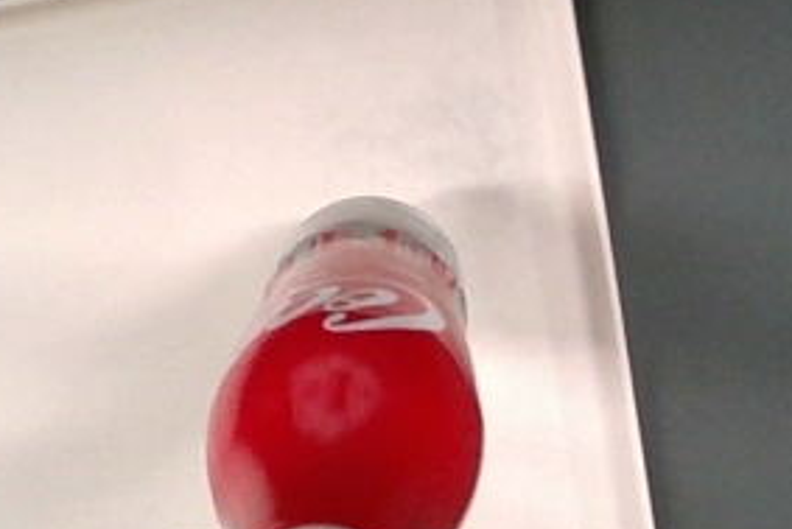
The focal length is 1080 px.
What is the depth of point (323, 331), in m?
0.19
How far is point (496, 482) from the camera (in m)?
0.36
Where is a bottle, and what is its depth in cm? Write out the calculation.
Pixel: (348, 412)
Edge pixels: (216, 503), (465, 506)
Apparent size = √((465 − 216)² + (506 − 503)²) = 249 px
True size ≈ 4.1 cm
Depth = focal length × true size / apparent size = 1080 × 4.1 / 249 = 17.8 cm
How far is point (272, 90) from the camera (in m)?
0.35
